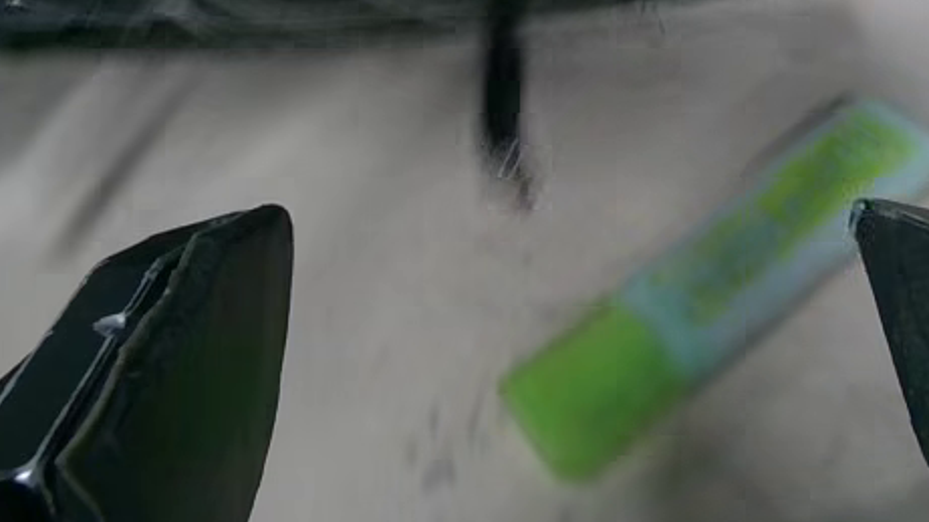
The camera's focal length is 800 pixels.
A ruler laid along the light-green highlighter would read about 11.0cm.
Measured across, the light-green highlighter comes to 2.5cm.
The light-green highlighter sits 17.2cm from the camera.
